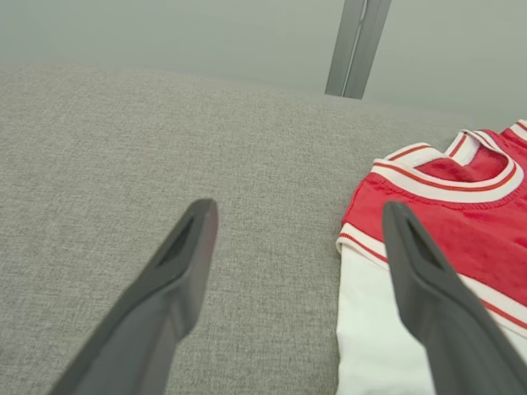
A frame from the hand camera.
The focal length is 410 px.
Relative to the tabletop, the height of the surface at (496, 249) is 0.02 meters.
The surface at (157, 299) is 0.11 meters above the tabletop.
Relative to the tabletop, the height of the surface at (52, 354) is 0.00 meters.
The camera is 0.17 meters above the tabletop.
